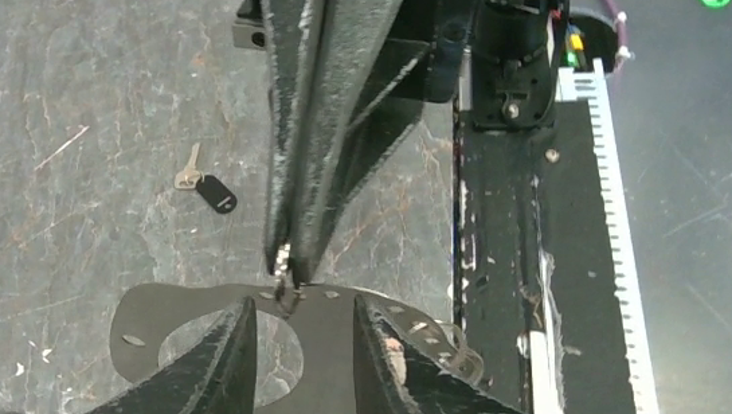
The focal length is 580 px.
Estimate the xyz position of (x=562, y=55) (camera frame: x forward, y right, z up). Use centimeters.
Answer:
(57.4, 18.3, 14.2)

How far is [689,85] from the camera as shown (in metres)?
0.538

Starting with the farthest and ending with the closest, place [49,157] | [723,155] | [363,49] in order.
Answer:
[49,157] > [723,155] > [363,49]

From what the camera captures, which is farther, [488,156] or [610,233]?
[488,156]

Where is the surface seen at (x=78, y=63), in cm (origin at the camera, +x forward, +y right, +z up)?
(62.9, -32.3, 16.1)

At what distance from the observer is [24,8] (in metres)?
0.691

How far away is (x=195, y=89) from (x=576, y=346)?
42.7 cm

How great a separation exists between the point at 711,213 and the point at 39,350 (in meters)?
0.548

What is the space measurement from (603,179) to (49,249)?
0.487 m

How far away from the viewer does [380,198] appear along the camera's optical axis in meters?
0.505

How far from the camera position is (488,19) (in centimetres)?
52.2

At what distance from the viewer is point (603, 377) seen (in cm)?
41.2

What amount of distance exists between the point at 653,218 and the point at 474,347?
0.577 feet

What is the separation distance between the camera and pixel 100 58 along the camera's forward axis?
24.76 inches

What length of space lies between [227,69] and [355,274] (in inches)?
10.86

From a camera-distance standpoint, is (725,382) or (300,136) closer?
(300,136)

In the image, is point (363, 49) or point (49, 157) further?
point (49, 157)

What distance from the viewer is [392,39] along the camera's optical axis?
17.3 centimetres

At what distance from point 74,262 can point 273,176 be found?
16.96 inches

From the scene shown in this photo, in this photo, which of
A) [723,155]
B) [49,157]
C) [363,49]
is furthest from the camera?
[49,157]

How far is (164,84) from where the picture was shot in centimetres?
59.9

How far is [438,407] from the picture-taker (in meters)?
0.080

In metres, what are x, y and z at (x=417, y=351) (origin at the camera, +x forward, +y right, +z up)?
(0.104, 0.009, -0.026)
